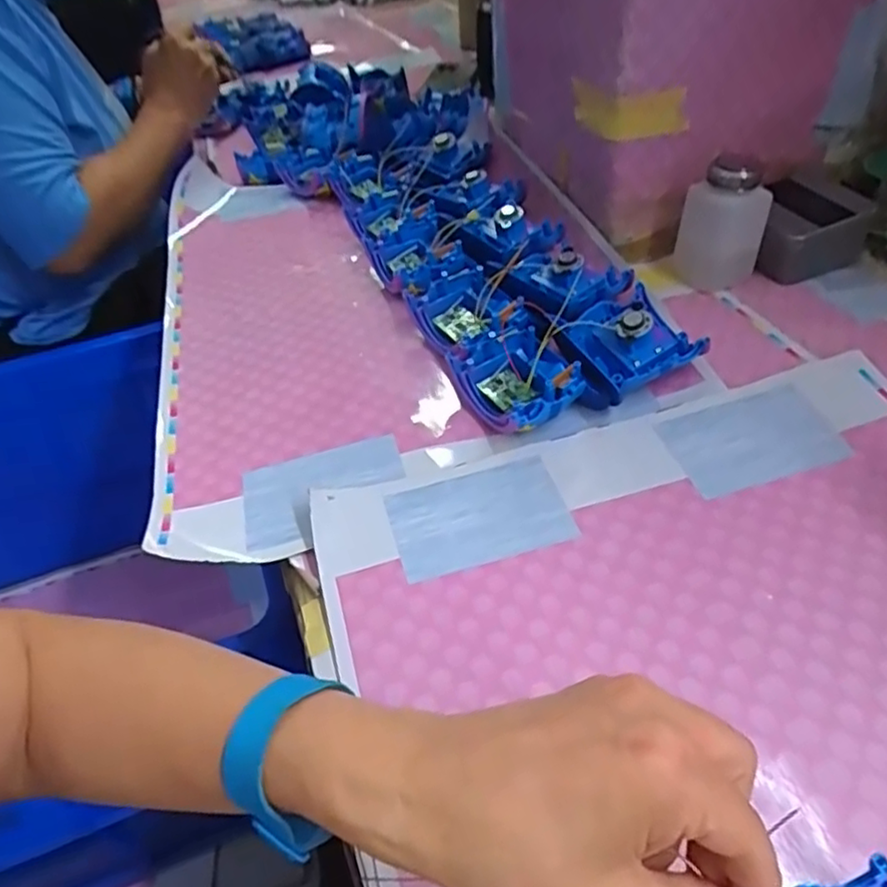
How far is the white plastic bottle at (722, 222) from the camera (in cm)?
55.9
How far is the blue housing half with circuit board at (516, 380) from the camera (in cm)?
48.4
